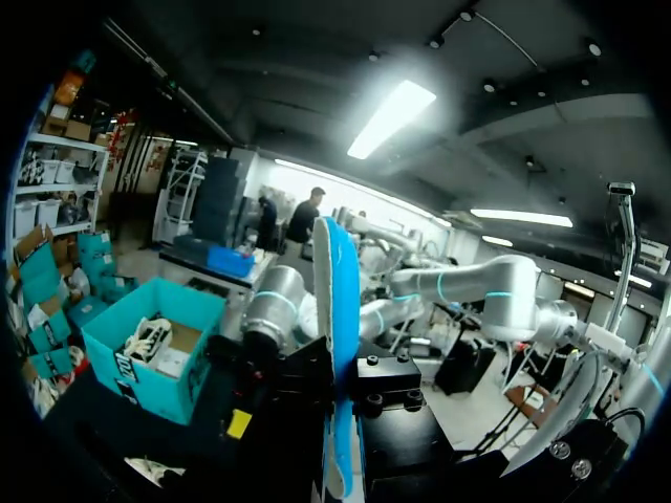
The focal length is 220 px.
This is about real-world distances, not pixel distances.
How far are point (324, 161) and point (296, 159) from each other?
0.623 meters

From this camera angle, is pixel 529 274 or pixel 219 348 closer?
pixel 219 348

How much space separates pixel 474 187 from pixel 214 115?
5.043m

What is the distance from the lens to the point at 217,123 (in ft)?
10.243

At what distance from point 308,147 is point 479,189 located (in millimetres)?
3680

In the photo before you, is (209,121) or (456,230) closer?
(209,121)

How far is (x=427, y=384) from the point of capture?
1865 mm

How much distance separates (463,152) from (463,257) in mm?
3399

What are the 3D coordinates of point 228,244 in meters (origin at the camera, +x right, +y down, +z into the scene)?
(-0.943, -0.106, 1.671)

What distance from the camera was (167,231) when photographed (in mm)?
3128

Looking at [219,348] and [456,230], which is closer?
[219,348]

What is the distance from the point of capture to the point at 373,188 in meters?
4.748

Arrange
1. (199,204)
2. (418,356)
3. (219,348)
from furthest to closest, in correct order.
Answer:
(418,356) > (199,204) > (219,348)

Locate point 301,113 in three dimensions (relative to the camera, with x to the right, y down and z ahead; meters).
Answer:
(-0.702, -2.514, 3.247)

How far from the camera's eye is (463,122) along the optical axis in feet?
6.537

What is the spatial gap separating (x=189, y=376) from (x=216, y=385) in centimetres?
15.7

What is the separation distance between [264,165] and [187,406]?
5094 mm

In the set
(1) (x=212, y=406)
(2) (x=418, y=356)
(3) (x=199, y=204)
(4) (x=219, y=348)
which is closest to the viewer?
(4) (x=219, y=348)

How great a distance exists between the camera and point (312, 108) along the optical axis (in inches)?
117.37

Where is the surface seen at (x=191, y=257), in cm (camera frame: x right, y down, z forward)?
(-105.6, -0.1, 130.2)

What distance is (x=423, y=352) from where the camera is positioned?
1904 mm

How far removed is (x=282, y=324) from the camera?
38.8cm

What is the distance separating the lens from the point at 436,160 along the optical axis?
3.412m
